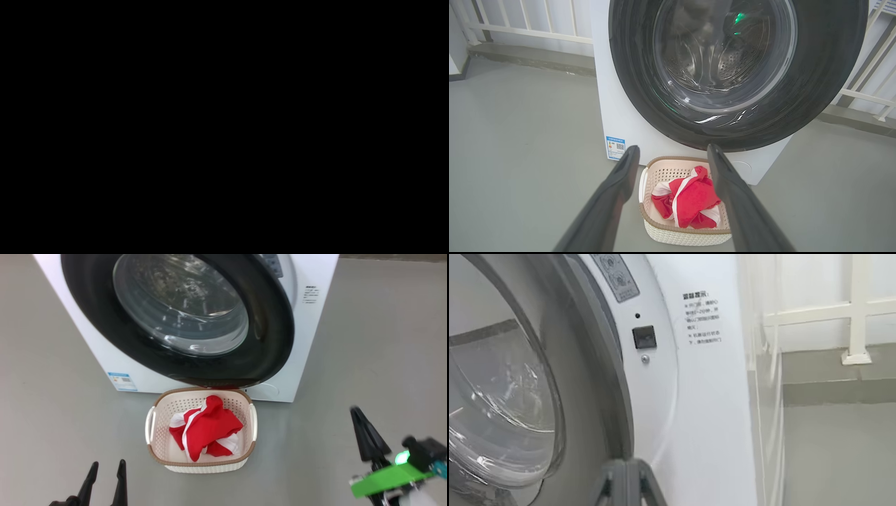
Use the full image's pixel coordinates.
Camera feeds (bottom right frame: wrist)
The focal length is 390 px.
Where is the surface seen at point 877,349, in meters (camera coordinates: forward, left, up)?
(1.285, -0.603, 0.087)

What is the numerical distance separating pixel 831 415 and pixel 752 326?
0.808 meters

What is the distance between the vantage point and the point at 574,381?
0.320m

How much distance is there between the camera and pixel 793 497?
0.848 metres

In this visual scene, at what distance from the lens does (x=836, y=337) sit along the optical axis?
1.266 meters

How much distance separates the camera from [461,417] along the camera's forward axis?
1.737ft

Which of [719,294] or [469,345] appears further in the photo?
[469,345]

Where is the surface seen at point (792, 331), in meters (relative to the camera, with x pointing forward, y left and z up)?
(1.286, -0.358, 0.144)

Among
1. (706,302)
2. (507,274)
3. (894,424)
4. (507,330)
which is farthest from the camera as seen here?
(894,424)

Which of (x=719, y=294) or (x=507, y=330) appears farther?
(x=507, y=330)

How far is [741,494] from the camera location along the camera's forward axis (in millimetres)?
436

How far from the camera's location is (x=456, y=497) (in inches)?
20.37

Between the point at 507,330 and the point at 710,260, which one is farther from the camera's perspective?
the point at 507,330

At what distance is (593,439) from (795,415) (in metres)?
0.915

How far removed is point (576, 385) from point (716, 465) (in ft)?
0.619

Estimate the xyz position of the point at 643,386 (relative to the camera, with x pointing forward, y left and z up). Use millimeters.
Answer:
(432, 33, -7)

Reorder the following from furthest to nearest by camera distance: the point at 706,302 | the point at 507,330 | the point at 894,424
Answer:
the point at 894,424
the point at 507,330
the point at 706,302

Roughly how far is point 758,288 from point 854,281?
0.817 metres

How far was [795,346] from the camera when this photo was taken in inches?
51.45

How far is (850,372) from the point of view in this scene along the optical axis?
1.175 meters

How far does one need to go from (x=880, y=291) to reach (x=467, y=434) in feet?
3.743

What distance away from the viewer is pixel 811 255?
1.192 m

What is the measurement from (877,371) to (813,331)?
0.214 meters
